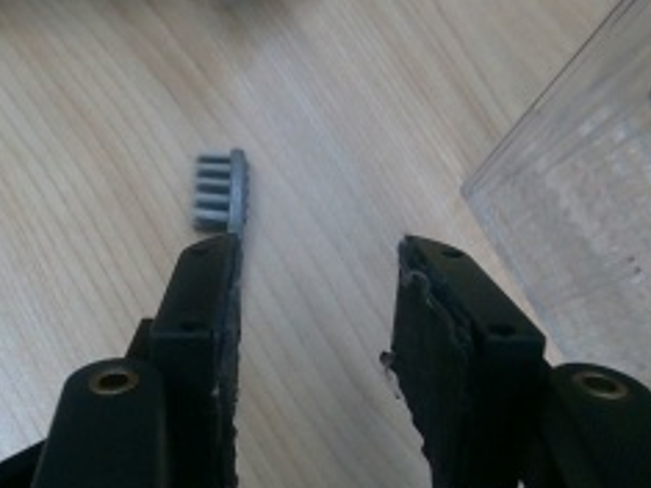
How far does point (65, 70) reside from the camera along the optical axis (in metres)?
0.204

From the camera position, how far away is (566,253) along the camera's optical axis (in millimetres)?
185

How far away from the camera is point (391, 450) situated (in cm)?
18.5

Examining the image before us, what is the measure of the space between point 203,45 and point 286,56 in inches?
1.21

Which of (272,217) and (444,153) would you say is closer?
(272,217)

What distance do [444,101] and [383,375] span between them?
0.349 feet

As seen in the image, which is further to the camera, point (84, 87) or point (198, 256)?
point (84, 87)

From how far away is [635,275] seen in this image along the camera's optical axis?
0.164m

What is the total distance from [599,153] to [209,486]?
126mm

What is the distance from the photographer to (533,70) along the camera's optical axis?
9.72 inches

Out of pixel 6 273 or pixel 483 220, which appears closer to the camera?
pixel 6 273

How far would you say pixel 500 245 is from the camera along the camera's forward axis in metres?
0.213

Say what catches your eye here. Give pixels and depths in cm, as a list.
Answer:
- slim grey plastic toothbrush [220,198]: 18.9 cm

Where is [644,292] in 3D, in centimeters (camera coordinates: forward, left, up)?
(16.4, -8.2, -1.3)

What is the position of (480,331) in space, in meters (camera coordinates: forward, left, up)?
(0.076, -0.019, -0.011)

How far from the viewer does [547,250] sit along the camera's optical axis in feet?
0.631

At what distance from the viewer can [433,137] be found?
8.90 inches

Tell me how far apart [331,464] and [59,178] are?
0.412 ft
